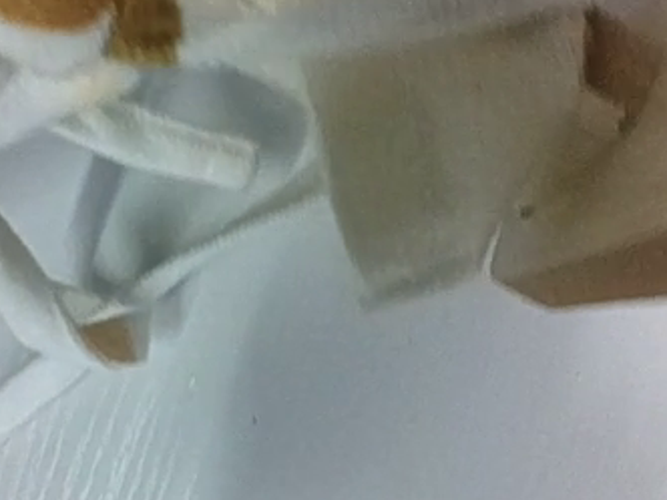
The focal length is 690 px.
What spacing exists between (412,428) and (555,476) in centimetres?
3.6

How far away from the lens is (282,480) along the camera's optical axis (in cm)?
15.4

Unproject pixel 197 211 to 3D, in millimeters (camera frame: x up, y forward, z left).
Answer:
(9, 166, 33)

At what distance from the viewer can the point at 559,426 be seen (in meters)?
0.150

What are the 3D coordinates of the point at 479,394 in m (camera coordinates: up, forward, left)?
(-0.033, 0.153, -0.034)

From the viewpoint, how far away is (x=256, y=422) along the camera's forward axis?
0.157m

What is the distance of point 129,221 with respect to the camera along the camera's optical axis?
168mm

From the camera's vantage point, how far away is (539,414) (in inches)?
5.95

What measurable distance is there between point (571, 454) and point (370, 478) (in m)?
0.047

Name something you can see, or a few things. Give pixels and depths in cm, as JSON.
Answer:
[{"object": "table", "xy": [447, 458], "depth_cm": 15.2}]

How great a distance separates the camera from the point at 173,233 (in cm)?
16.6

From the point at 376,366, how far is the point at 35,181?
0.336 feet

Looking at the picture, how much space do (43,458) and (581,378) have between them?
134 mm

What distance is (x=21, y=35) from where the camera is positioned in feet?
0.227

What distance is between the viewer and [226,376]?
0.524 feet
